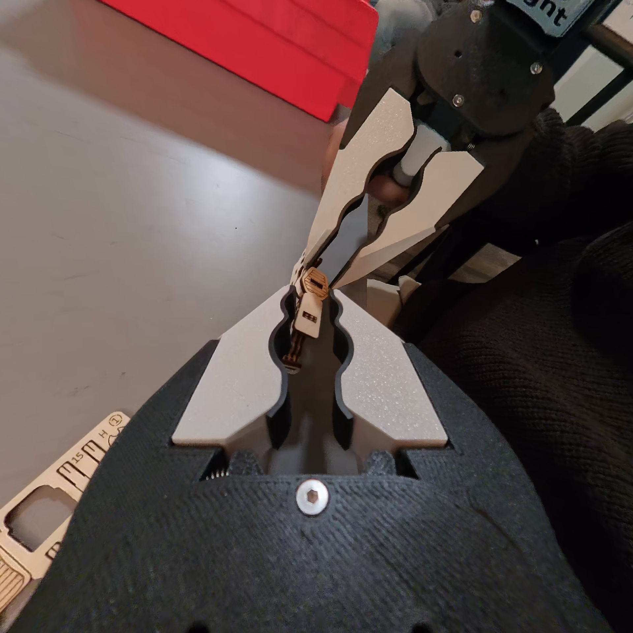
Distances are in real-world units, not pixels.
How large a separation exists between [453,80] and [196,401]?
18.6cm

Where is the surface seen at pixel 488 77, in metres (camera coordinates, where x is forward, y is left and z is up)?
(0.134, -0.087, 0.121)

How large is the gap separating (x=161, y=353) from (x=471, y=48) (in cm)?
22.4

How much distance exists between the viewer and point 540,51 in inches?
5.27

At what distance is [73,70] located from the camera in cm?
20.4

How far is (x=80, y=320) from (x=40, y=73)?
0.659ft

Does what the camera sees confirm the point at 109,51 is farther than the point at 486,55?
Yes

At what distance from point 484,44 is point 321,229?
0.400 feet

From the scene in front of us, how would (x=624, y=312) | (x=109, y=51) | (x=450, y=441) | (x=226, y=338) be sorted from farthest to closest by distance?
(x=109, y=51), (x=624, y=312), (x=226, y=338), (x=450, y=441)

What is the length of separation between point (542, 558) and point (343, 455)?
0.396 ft

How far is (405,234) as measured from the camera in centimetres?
14.2

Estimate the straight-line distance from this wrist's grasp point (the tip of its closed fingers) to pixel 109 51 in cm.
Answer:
28.8

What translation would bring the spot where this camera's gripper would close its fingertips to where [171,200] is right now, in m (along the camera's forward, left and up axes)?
(0.035, 0.103, 0.067)

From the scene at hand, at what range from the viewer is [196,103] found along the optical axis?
0.799 feet

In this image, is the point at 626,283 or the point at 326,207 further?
the point at 626,283

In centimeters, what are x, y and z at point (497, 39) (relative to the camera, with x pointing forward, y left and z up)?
(13.4, -9.1, 14.0)

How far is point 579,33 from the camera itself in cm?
47.4

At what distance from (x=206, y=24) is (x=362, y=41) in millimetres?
151

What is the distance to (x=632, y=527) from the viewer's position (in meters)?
0.119

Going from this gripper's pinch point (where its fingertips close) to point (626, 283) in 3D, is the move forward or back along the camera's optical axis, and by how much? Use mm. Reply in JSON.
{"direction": "forward", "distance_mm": 29}

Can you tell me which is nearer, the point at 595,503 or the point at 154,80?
the point at 595,503

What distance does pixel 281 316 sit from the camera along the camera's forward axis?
4.26 inches

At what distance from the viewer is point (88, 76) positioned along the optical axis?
0.207 m

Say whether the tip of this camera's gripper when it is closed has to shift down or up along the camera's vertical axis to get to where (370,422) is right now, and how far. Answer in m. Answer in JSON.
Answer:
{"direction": "down", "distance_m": 0.042}

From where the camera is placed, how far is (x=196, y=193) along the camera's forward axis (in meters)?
0.199

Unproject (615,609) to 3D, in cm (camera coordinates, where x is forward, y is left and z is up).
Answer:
(12.2, -13.7, -13.5)

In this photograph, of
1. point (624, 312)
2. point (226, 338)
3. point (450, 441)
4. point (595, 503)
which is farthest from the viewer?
point (624, 312)
